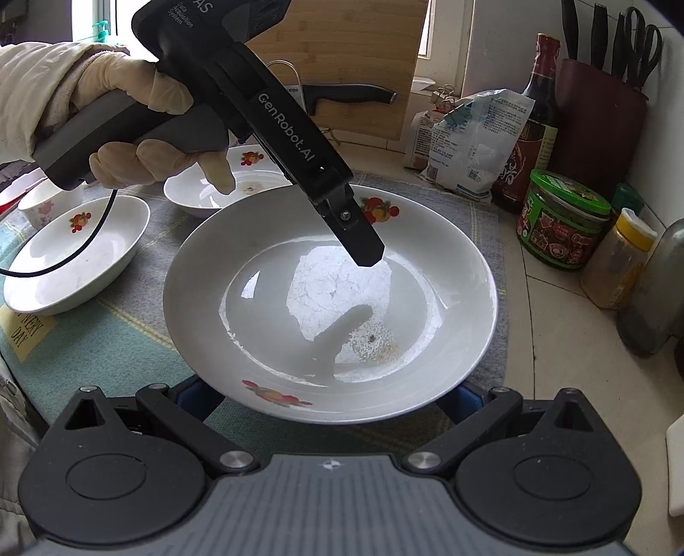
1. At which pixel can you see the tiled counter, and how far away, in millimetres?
[547, 308], 236 mm
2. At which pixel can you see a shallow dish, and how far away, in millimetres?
[98, 261], 246 mm
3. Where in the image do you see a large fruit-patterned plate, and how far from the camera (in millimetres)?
[325, 300], 169 mm
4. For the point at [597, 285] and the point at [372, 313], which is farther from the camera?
point at [597, 285]
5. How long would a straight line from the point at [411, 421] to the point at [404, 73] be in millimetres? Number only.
408
